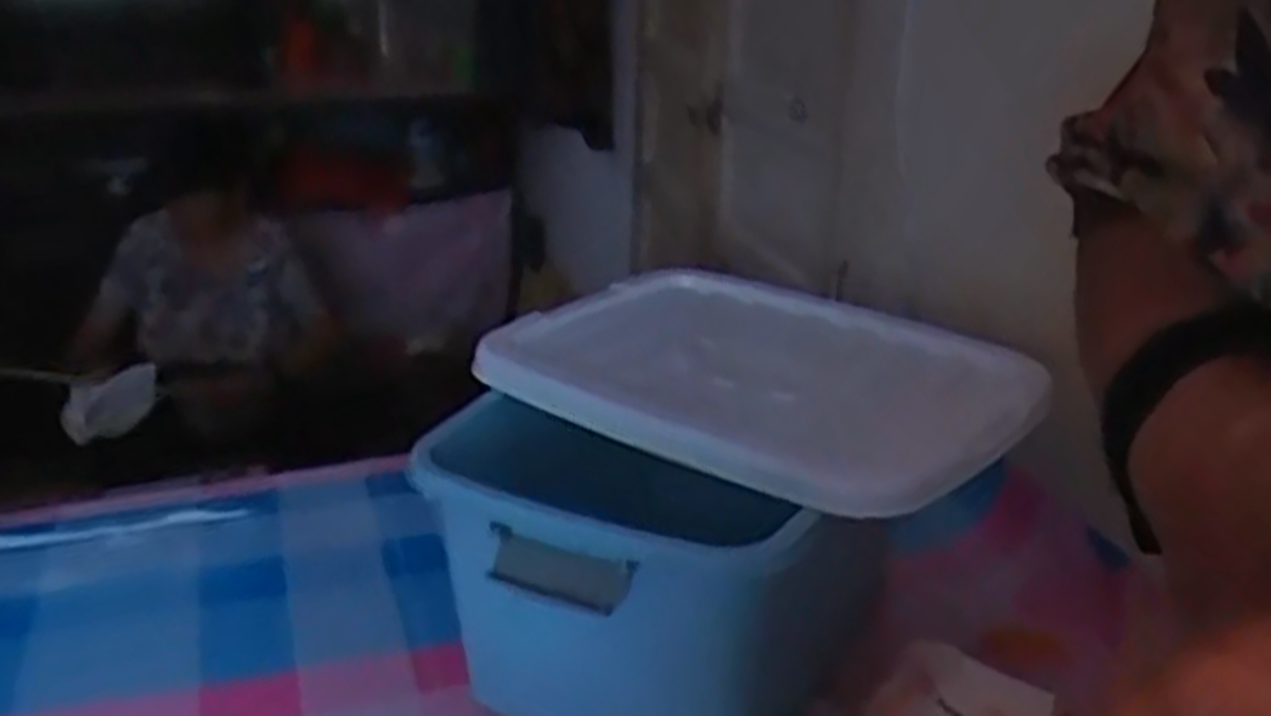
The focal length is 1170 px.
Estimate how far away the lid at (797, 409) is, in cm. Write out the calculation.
Edges: (510, 322), (1005, 451)
Physical size ≈ 42.3 cm
Size in pixels = √((1005 − 510)² + (451 − 322)²) = 512 px
Depth = focal length × physical size ÷ size in pixels = 1170 × 42.3 ÷ 512 = 96.7 cm
